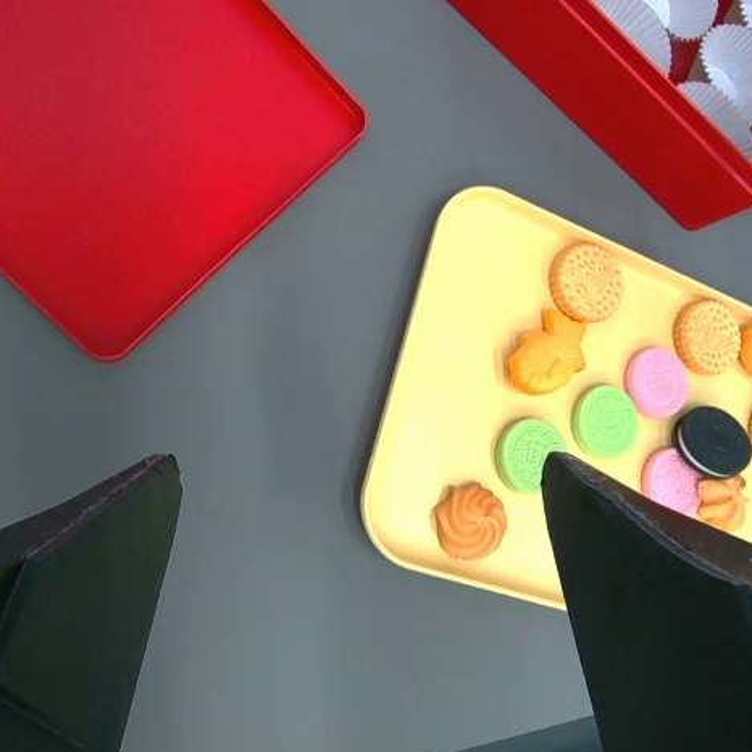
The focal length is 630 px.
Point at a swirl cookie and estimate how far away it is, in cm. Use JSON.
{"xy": [470, 520], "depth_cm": 33.7}
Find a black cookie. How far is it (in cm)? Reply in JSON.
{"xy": [710, 439], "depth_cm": 38.2}
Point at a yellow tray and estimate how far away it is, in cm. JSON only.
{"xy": [481, 294], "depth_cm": 36.6}
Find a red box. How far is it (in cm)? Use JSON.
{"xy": [578, 57], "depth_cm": 35.4}
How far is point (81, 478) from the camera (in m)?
0.295
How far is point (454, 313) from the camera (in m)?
0.360
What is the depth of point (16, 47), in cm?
30.6
